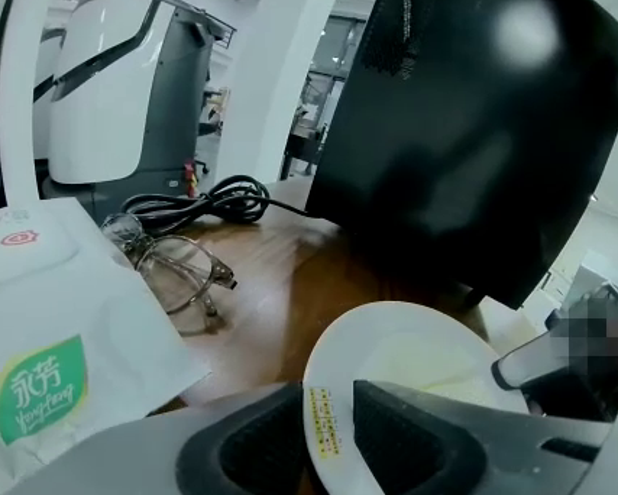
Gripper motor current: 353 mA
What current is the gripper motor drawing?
353 mA

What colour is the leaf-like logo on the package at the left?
Green with a yellow edge

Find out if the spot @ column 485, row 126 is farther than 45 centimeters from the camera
no

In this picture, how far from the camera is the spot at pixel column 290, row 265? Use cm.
24.7 centimeters

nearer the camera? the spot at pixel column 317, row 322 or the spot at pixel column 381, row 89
the spot at pixel column 317, row 322

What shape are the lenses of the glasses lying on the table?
The lenses of the glasses are round.

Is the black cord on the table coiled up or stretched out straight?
Mostly coiled up

